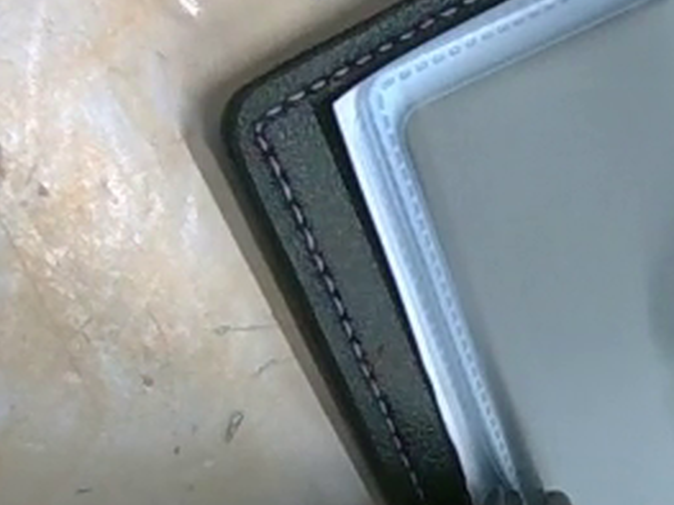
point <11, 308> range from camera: 0.11 metres
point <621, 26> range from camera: 0.13 metres
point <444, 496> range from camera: 0.14 metres
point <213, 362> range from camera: 0.12 metres
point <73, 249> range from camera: 0.11 metres
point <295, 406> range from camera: 0.13 metres
